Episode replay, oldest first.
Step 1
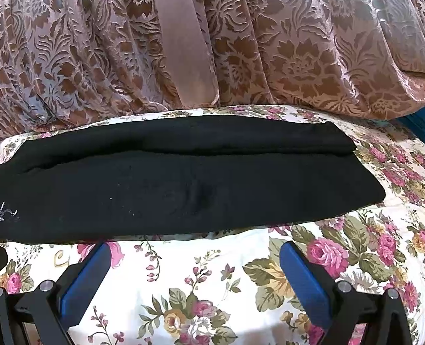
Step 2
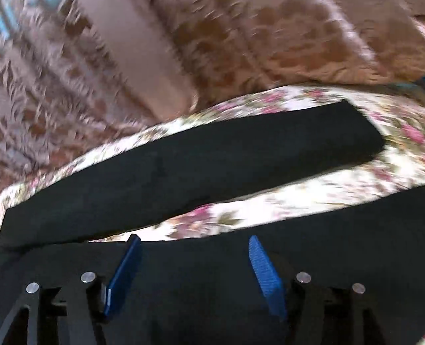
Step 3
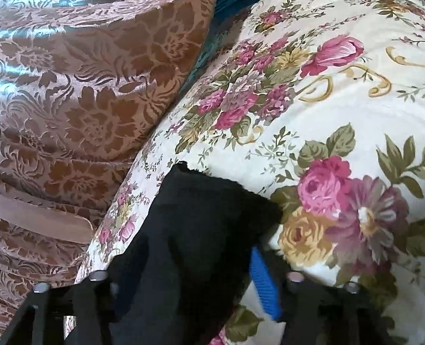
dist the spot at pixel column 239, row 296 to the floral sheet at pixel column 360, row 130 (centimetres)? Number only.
11.9
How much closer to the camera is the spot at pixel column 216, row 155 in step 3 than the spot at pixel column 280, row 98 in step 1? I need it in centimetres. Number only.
36.1
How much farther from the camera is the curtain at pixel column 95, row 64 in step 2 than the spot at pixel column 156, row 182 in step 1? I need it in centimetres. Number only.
9.5
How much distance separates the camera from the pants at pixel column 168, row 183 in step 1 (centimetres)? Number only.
26.6
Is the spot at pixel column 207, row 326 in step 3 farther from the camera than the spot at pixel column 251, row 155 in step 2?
No
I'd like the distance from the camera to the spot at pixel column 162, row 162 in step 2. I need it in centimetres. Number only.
25.6
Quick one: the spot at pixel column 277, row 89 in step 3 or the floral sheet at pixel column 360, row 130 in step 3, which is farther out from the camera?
spot at pixel column 277, row 89 in step 3
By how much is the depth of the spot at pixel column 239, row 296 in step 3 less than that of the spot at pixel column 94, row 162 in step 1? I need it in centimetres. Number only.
20.6
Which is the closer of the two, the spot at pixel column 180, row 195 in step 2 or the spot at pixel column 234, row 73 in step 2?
spot at pixel column 180, row 195 in step 2
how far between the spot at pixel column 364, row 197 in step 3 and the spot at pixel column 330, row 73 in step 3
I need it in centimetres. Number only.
11.3
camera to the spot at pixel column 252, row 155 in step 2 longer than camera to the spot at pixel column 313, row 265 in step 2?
Yes
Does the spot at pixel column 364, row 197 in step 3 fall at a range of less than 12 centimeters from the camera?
Yes
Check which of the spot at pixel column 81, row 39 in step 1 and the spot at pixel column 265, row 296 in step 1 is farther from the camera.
spot at pixel column 81, row 39 in step 1
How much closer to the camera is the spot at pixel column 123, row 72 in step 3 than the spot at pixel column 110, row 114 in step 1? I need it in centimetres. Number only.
18.4
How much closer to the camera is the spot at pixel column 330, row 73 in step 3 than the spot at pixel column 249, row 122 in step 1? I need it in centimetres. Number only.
27.3
